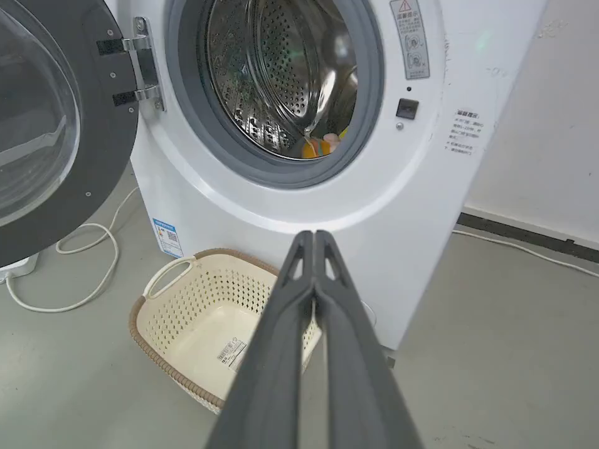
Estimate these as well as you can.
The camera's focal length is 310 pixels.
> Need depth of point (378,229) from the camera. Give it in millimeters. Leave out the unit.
448
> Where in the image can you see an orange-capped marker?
orange-capped marker not visible
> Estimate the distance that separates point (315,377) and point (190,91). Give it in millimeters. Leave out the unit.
543
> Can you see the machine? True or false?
true
